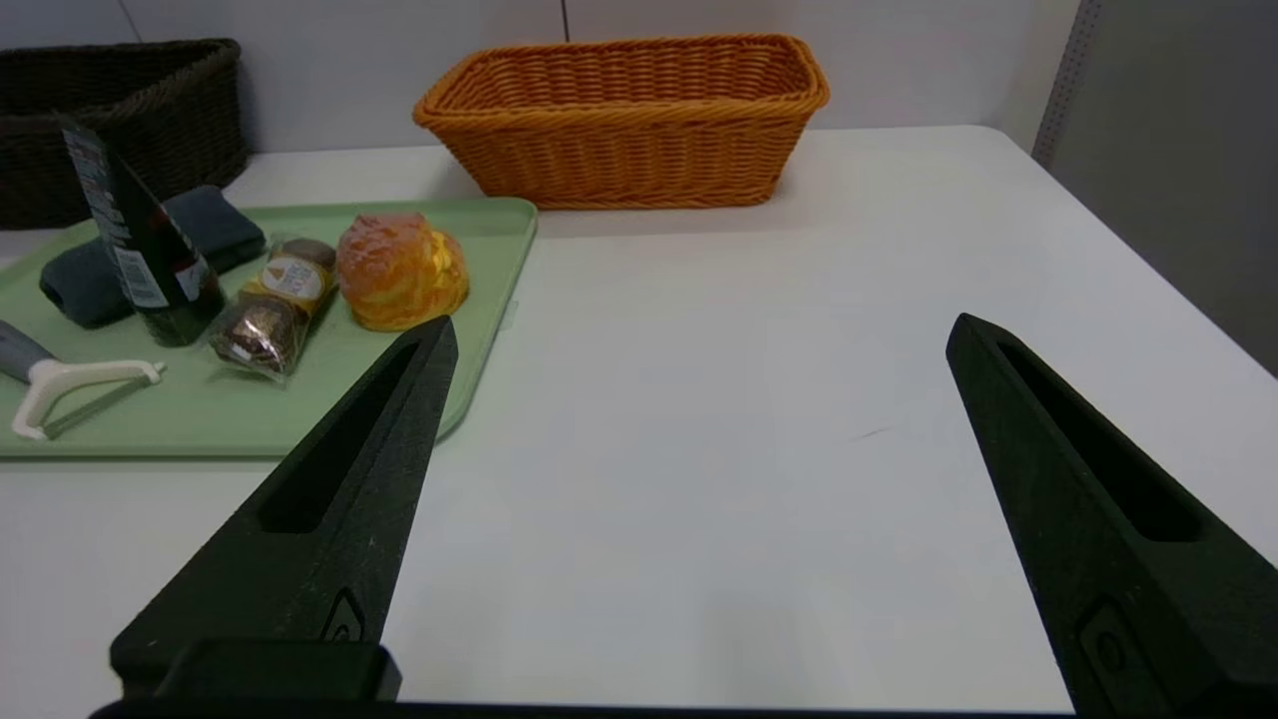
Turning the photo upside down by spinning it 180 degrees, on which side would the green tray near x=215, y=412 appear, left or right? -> right
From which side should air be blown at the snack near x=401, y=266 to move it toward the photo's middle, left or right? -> left
